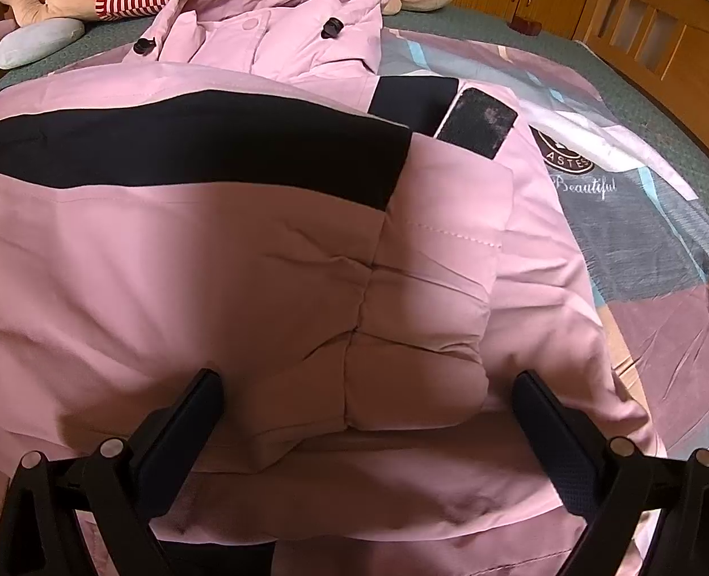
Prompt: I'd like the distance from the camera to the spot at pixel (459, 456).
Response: 9.7 centimeters

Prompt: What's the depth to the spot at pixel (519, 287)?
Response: 12.5 centimeters

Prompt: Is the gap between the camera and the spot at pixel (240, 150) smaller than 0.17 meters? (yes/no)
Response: yes

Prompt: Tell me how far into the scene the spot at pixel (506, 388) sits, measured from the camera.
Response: 10.9 centimeters

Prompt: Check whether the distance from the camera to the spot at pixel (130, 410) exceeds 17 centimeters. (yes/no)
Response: no

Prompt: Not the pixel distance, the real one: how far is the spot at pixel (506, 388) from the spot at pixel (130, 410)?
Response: 12.9 centimeters

